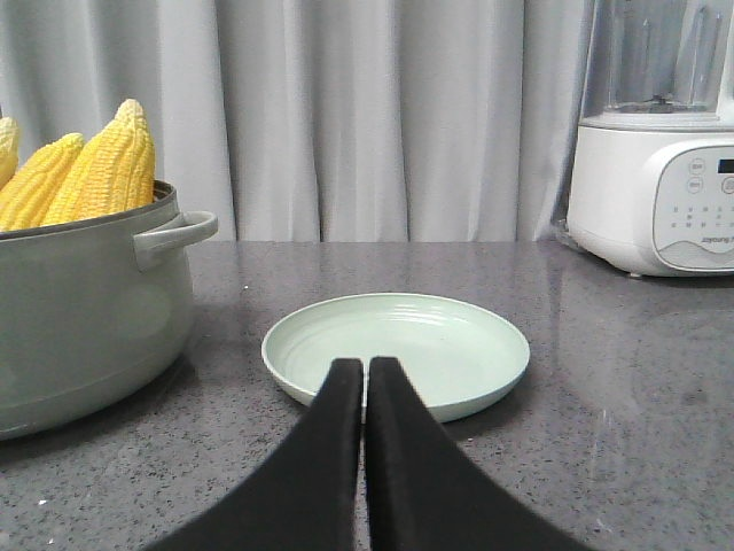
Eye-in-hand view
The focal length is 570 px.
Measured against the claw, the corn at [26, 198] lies left.
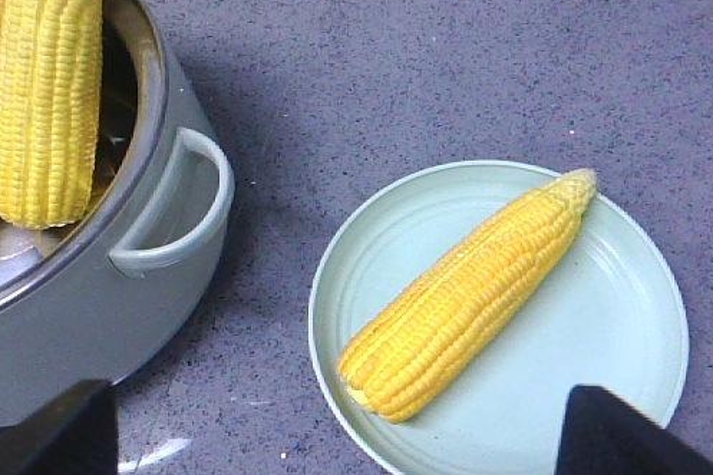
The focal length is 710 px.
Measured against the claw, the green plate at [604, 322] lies right.
